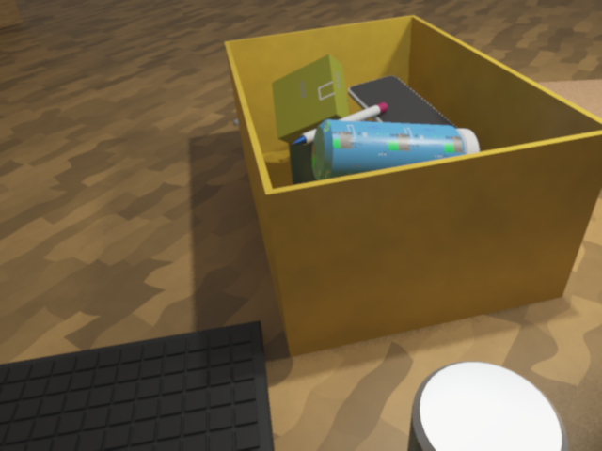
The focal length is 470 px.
1. Does the box at 309,98 or the jar at 383,146 sit farther from the camera?
The box
2. How far into the scene is pixel 258,361, counting from the camera? (Unit: metres)
0.390 m
3. the depth at pixel 435,394? (Unit: metres)
0.247 m
4. i need the depth for pixel 429,277
(Unit: metres)
0.384 m
